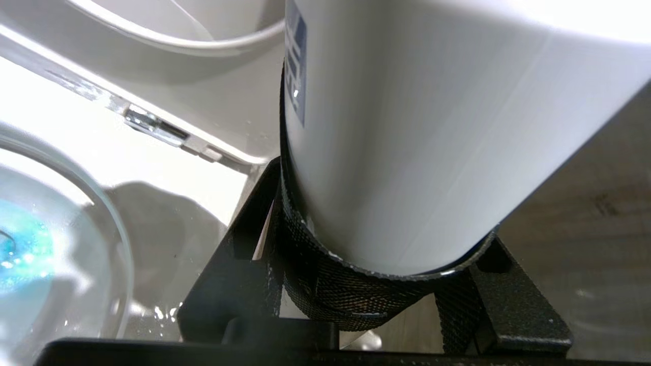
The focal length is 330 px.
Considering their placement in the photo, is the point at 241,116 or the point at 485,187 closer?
the point at 485,187

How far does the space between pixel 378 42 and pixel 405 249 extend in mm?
45

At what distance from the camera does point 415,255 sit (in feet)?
0.241

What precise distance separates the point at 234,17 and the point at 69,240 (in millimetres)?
314

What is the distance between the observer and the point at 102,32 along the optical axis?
0.267 meters

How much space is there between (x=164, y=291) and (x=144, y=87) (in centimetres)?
21.1

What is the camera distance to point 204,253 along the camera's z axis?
379mm

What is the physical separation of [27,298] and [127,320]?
160 mm

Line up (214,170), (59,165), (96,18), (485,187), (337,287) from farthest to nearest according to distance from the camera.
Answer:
(214,170), (59,165), (96,18), (337,287), (485,187)

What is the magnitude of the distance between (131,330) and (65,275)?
129 millimetres

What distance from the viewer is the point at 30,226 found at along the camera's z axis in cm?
37.6

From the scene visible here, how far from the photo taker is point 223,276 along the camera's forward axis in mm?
77

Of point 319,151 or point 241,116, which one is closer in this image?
point 319,151

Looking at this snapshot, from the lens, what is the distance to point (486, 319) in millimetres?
73

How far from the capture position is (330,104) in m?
0.056

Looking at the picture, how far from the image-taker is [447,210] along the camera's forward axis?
62 millimetres

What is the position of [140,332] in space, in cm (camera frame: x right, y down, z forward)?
(-18.2, 14.9, 31.8)

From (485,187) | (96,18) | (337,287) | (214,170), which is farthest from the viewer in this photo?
(214,170)

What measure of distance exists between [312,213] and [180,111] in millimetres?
307

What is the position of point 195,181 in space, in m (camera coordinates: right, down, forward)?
(-0.154, -0.001, 0.390)

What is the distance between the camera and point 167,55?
284 millimetres

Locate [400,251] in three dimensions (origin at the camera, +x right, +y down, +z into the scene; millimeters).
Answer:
(17, 16, 72)

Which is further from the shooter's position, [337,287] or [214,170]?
[214,170]
